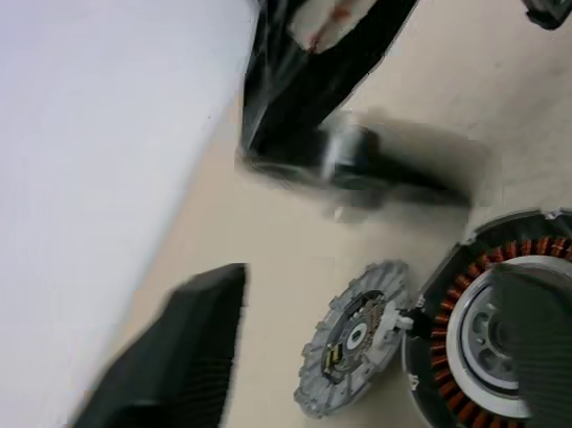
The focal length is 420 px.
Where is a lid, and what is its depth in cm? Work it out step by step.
Position in the image: (357, 339)
Opposite edges: (309, 416), (402, 262)
Span in the image = √((402 − 309)² + (416 − 262)²) = 180 px
True span ≈ 8.3 cm
Distance from the camera = focal length × true span / span in the image = 420 × 8.3 / 180 = 19.4 cm
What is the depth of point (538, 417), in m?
0.083
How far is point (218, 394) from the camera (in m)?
0.077
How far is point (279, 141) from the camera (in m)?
0.114
